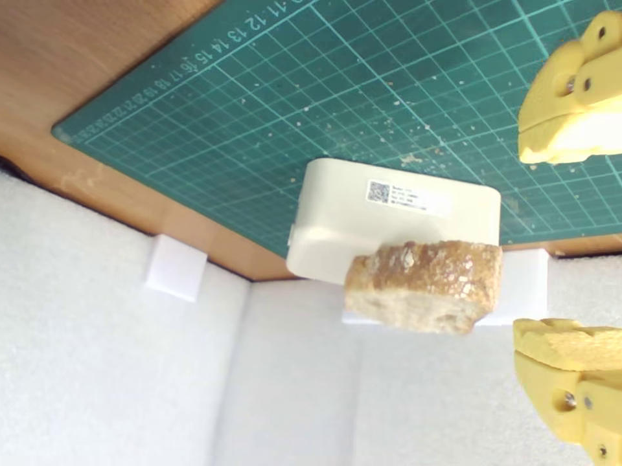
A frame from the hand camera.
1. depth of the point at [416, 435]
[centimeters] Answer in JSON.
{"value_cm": 47.8}
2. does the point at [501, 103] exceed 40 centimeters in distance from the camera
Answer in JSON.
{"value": false}
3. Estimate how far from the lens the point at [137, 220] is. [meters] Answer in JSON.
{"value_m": 0.569}
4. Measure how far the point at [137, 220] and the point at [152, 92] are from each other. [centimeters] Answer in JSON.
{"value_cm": 28.1}
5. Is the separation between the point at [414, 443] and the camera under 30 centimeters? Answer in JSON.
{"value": false}
